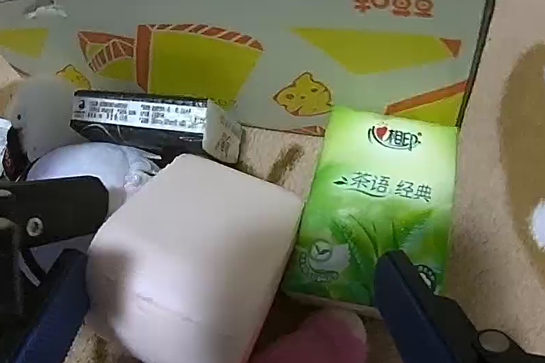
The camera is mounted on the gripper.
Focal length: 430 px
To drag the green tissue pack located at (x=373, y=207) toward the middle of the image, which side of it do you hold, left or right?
left
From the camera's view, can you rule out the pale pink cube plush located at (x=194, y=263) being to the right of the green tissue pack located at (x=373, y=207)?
yes
